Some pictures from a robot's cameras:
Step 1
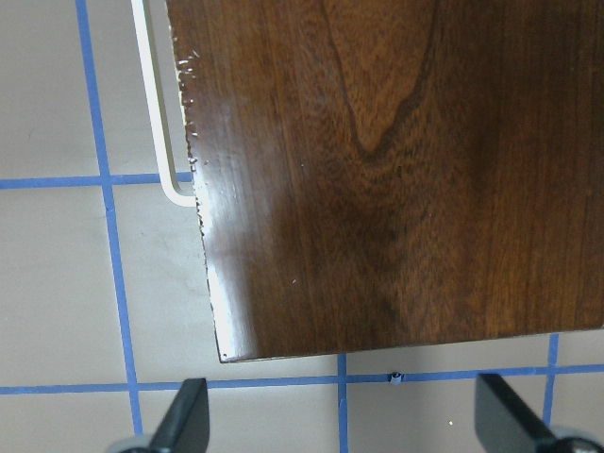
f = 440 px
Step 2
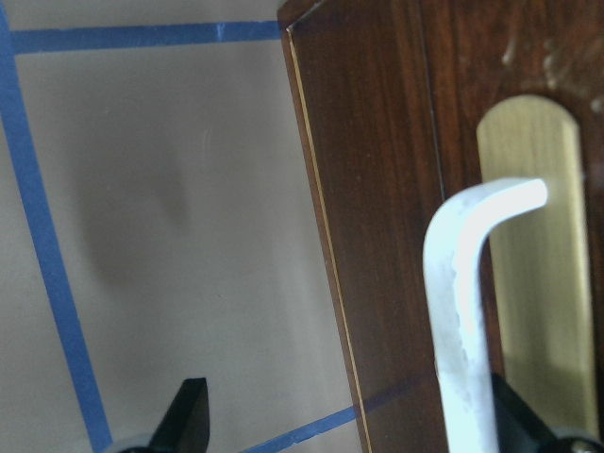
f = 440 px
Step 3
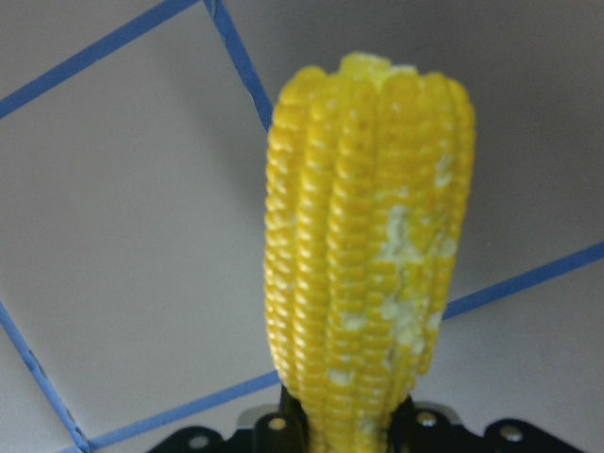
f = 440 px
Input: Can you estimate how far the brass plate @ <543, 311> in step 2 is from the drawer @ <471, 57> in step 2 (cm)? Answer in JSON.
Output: {"estimate_cm": 8.0}
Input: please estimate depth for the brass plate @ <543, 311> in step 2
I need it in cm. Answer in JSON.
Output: {"estimate_cm": 13.0}
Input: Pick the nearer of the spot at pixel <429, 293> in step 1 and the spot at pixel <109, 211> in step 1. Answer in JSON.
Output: {"estimate": "spot at pixel <429, 293> in step 1"}
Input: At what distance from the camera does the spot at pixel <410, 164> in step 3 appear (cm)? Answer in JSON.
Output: {"estimate_cm": 12.5}
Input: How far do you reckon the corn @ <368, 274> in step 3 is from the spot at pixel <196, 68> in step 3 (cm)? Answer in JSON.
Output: {"estimate_cm": 19.1}
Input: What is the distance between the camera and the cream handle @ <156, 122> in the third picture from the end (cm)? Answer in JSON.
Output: {"estimate_cm": 30.3}
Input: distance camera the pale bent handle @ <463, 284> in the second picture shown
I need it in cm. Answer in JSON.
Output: {"estimate_cm": 12.2}
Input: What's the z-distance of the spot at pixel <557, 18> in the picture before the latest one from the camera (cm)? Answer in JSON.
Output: {"estimate_cm": 11.0}
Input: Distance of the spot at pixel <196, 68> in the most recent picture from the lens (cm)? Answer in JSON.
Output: {"estimate_cm": 26.5}
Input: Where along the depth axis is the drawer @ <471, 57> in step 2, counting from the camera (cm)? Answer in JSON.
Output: {"estimate_cm": 13.7}
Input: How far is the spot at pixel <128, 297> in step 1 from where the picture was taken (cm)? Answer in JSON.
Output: {"estimate_cm": 49.3}
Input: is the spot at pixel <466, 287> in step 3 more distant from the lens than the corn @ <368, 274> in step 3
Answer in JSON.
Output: {"estimate": true}
